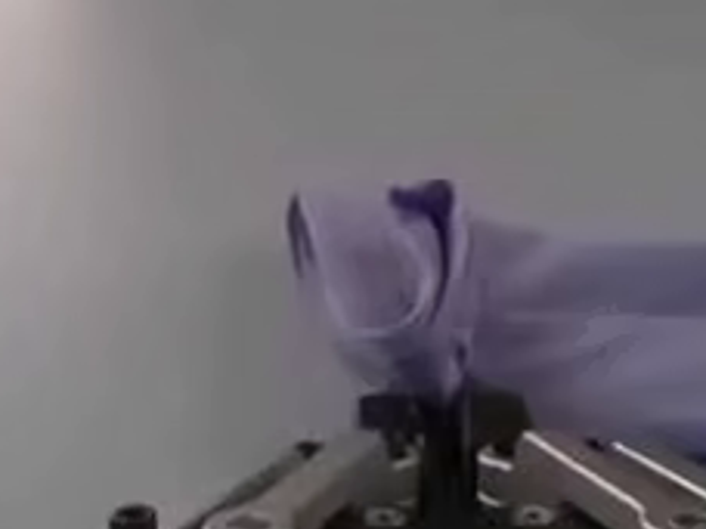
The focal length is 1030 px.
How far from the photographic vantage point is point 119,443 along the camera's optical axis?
0.24m

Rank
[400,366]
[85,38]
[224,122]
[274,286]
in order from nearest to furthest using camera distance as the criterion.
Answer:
[400,366], [274,286], [224,122], [85,38]

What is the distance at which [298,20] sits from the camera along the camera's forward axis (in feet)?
1.33

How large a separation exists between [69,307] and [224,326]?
4.1 centimetres

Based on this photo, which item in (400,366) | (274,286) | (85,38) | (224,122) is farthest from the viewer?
(85,38)

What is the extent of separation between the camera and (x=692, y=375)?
26.4cm

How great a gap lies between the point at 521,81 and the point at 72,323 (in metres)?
0.19

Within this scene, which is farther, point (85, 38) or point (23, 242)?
point (85, 38)

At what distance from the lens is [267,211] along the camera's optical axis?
1.001 feet

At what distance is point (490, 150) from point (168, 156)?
0.347 feet

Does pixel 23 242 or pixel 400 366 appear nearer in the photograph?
pixel 400 366

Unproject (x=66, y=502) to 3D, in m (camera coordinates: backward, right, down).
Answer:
(-0.223, -0.061, 0.050)

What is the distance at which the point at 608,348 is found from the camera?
10.55 inches

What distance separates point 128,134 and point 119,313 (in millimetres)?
86

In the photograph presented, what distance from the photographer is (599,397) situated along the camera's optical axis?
0.854 feet

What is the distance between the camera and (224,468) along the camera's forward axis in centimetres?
23.1

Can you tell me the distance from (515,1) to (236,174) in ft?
0.57

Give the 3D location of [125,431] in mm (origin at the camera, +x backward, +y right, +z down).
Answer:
(-239, -52, 38)

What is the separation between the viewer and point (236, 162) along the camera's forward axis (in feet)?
1.06

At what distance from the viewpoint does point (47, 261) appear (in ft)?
0.93

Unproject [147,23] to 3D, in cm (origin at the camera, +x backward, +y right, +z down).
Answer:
(-39.4, -8.0, -9.4)

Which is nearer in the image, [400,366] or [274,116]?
[400,366]

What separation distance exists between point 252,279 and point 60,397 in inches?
2.41
